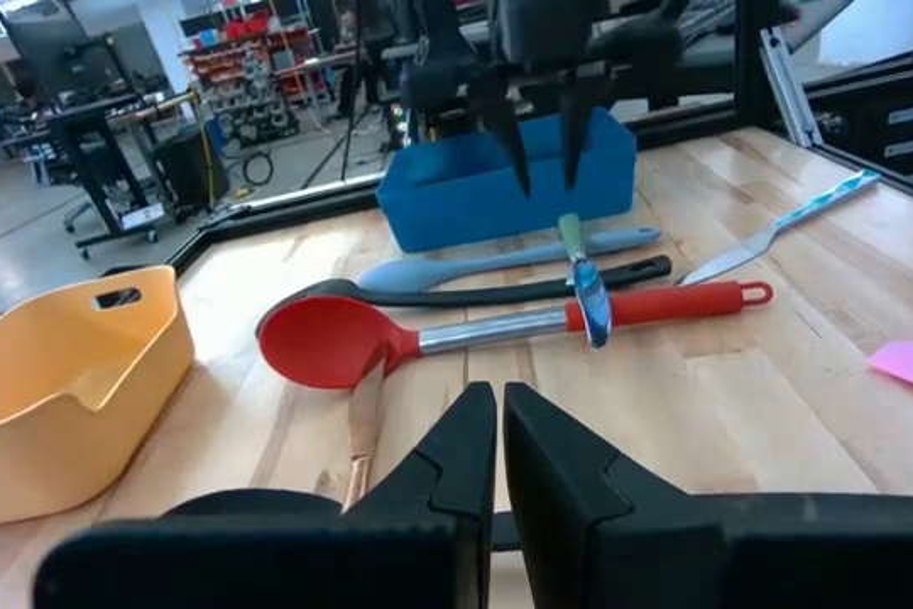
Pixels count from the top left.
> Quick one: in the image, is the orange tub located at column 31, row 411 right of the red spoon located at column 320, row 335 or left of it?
Left.
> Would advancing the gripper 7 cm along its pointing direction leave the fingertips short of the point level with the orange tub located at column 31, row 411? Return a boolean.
True
